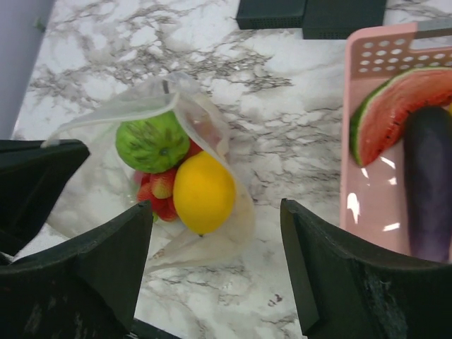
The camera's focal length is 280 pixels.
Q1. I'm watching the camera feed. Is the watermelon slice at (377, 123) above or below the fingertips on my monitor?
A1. above

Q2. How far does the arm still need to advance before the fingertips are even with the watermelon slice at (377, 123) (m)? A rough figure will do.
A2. 0.16 meters

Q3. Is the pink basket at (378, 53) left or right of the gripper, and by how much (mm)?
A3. right 176 millimeters

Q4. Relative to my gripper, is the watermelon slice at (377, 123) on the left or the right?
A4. right

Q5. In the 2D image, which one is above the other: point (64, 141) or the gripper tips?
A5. point (64, 141)

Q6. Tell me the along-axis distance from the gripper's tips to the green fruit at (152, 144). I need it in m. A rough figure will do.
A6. 0.11 meters

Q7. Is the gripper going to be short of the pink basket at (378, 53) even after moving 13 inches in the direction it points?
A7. no

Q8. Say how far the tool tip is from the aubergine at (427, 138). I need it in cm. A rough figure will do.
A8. 25 centimeters

